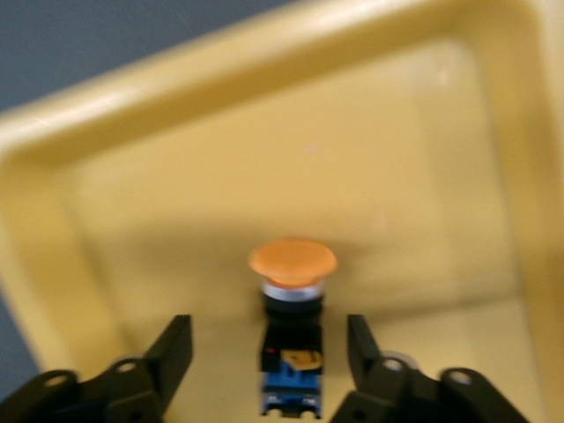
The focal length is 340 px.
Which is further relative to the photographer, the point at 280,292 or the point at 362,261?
the point at 362,261

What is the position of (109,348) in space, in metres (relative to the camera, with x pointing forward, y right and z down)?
(0.189, -0.098, 0.076)

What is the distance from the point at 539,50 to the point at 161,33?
162mm

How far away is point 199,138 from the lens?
17.0 cm

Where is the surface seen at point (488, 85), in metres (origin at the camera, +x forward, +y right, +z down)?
(0.153, 0.092, -0.058)

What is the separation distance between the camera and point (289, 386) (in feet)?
0.499

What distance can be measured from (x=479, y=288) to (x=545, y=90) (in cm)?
9.7

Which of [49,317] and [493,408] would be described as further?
[49,317]

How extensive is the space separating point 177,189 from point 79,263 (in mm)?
69

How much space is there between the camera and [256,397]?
0.660 feet

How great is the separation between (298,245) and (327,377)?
0.083m

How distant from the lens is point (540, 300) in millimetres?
170

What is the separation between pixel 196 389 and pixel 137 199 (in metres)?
0.119

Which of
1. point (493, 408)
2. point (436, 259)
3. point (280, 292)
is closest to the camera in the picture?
point (493, 408)

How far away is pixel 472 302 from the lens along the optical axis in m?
0.177

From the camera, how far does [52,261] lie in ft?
0.562

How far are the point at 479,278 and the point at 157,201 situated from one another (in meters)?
0.172

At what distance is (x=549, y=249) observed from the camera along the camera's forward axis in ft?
0.508

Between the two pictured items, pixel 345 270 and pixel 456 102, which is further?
pixel 345 270

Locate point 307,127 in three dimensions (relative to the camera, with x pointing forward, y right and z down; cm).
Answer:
(16.5, 1.1, -4.1)

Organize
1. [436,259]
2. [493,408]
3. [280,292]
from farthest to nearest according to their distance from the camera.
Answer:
[436,259] → [280,292] → [493,408]

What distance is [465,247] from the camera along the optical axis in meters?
0.171

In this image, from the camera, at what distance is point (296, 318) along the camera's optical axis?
0.501ft
